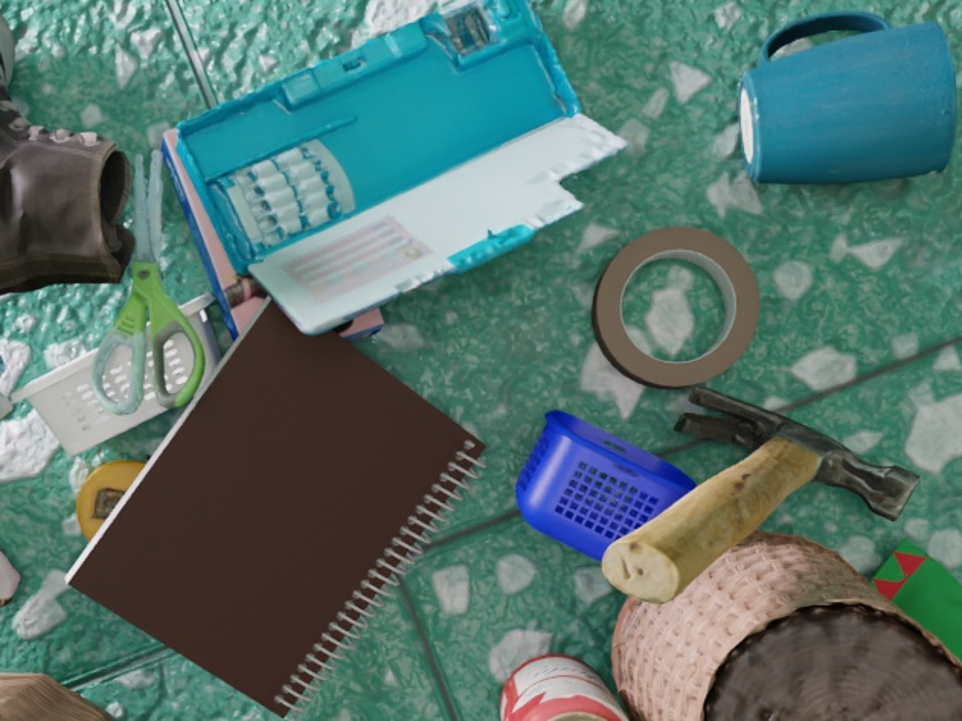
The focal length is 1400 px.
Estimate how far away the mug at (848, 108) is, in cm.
80.2
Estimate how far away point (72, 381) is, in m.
0.823
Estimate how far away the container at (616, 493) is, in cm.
80.1
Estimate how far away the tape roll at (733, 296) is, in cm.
83.2
